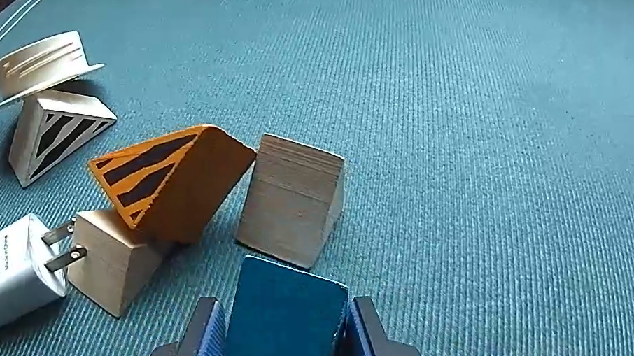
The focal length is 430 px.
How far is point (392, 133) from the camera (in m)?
0.179
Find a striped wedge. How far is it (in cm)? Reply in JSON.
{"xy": [175, 188], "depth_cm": 12.7}
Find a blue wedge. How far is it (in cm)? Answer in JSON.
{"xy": [283, 331], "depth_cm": 11.2}
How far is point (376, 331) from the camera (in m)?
0.101
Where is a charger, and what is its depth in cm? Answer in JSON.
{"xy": [7, 275], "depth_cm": 11.9}
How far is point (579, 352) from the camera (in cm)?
11.2
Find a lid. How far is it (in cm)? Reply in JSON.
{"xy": [45, 69], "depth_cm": 17.2}
